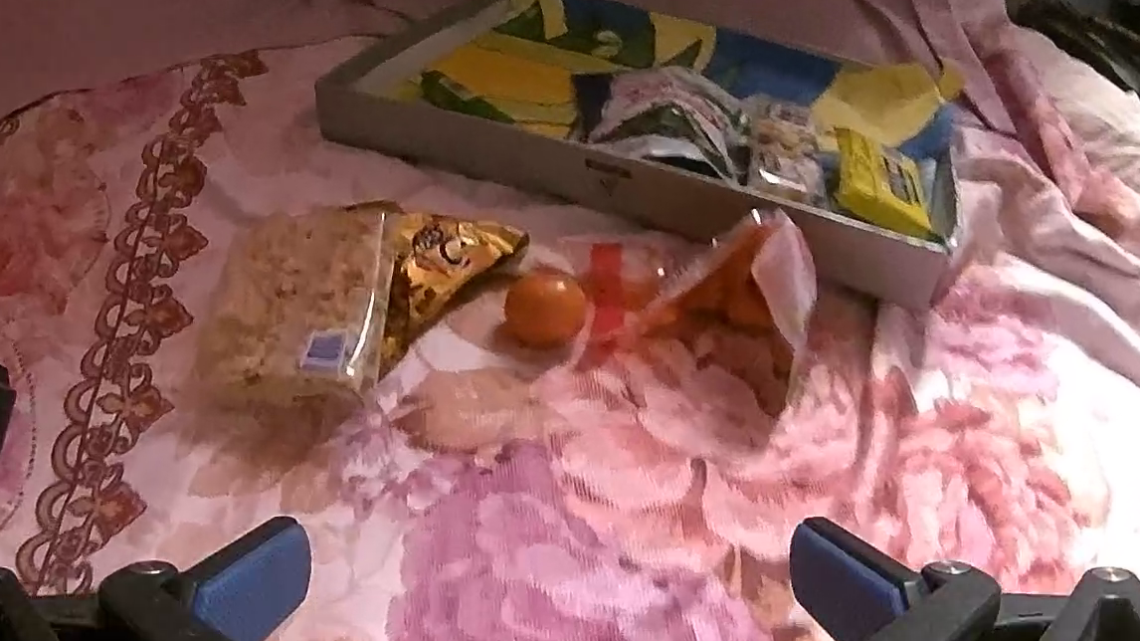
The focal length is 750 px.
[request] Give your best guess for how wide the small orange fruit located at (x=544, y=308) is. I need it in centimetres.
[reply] The small orange fruit located at (x=544, y=308): about 3.4 centimetres.
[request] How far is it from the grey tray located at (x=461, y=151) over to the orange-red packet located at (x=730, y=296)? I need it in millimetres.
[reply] Close to 167 millimetres.
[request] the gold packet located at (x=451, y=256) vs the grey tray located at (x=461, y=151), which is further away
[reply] It's the grey tray.
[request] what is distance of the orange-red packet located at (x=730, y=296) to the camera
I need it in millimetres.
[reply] 307 millimetres.
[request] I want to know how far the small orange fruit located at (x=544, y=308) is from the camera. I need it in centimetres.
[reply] It's about 30.6 centimetres away.
